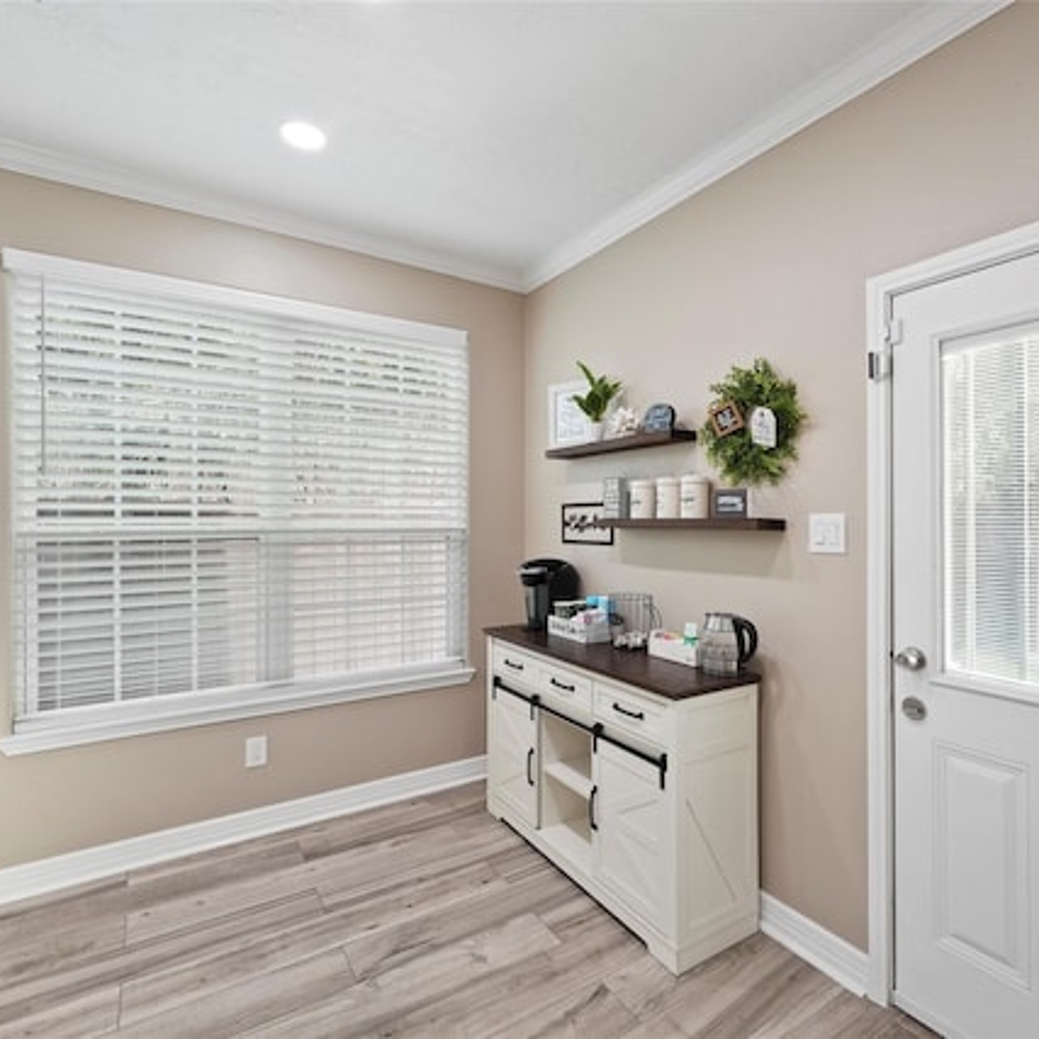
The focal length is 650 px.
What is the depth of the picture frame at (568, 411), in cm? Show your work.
Endpoints: (564, 382), (571, 446)
True size: about 31.9 cm
Apparent size = sqrt((571 - 564)^2 + (446 - 382)^2) = 64 px
Distance = focal length * true size / apparent size = 650 * 31.9 / 64 = 324.0 cm
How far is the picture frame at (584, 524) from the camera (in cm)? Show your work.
Endpoints: (560, 532), (614, 532)
True size: about 26.9 cm
Apparent size = 614 - 560 = 54 px
Distance = focal length * true size / apparent size = 650 * 26.9 / 54 = 323.8 cm
